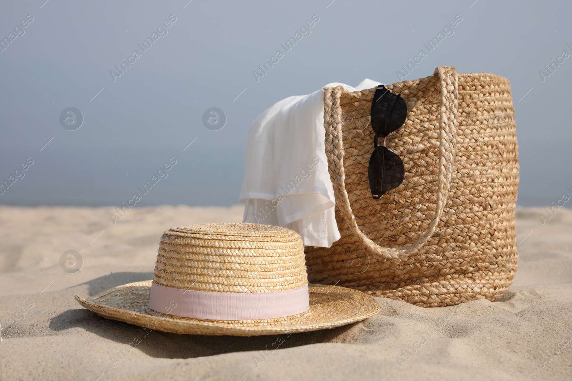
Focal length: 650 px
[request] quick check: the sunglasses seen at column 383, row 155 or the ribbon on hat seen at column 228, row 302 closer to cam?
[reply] the ribbon on hat
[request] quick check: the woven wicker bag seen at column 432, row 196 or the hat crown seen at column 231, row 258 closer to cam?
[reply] the hat crown
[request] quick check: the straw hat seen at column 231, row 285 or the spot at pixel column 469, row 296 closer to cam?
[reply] the straw hat seen at column 231, row 285
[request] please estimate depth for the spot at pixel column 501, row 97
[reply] approx. 0.872 m
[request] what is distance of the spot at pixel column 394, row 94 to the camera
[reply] approx. 0.824 m
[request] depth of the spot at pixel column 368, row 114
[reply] approx. 0.851 m
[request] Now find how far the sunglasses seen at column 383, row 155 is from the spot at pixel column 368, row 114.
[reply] approx. 0.061 m
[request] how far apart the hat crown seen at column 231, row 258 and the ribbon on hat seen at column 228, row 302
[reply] approx. 0.049 m
